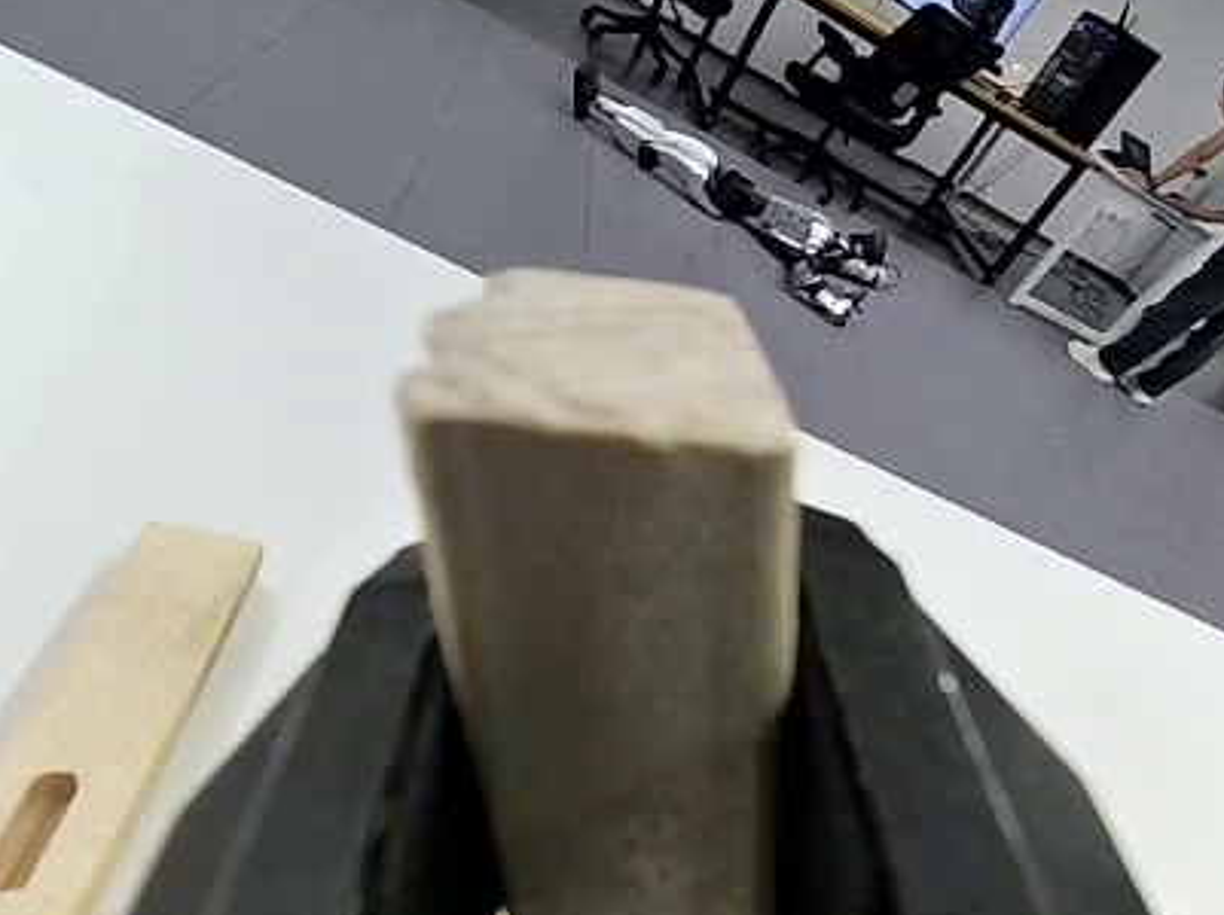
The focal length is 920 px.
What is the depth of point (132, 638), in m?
0.275
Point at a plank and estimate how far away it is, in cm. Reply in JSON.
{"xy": [602, 434], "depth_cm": 5.6}
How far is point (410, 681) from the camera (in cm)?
6.2
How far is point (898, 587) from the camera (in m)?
0.069
